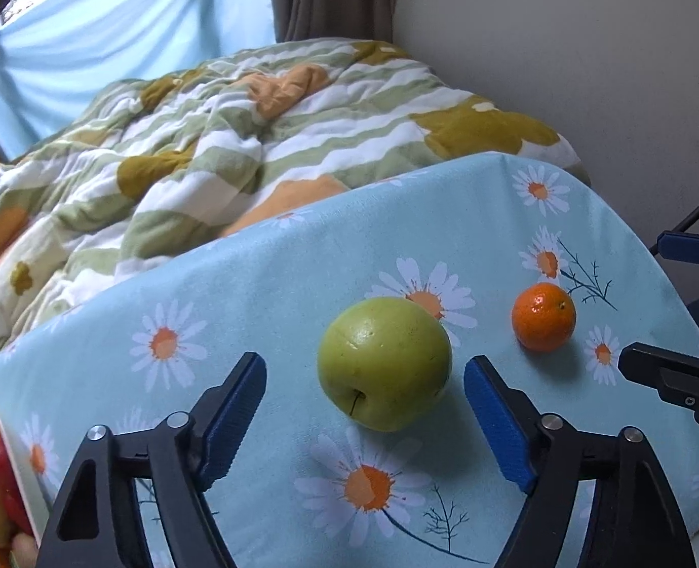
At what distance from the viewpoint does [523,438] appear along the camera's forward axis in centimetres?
6.5

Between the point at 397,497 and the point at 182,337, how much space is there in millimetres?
138

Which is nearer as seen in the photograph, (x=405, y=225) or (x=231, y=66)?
(x=405, y=225)

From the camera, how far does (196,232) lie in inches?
14.74

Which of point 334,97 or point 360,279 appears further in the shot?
point 334,97

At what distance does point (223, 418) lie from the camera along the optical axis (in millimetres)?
76

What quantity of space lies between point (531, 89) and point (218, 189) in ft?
2.399

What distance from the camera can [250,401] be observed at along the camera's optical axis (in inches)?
3.78

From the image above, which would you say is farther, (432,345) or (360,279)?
(360,279)

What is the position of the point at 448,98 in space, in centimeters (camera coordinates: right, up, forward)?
(19.3, 37.1, 52.2)

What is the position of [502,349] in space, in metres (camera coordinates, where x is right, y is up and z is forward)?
(0.083, -0.036, 0.152)

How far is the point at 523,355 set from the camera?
0.492ft

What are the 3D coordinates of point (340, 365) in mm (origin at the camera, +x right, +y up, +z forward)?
(-3, -29, 109)

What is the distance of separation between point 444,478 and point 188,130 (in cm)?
71.0

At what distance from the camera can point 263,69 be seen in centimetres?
68.6

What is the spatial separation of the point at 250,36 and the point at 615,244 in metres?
1.392

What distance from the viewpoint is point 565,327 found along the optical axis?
129mm

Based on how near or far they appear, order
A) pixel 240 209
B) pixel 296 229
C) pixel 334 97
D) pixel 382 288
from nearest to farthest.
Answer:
pixel 382 288 < pixel 296 229 < pixel 240 209 < pixel 334 97

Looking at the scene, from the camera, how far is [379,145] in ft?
1.473

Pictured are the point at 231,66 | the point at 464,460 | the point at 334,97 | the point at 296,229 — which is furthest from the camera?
the point at 231,66

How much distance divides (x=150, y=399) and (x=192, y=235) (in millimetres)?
280

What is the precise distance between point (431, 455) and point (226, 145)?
19.55 inches

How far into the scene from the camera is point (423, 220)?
19.6 centimetres
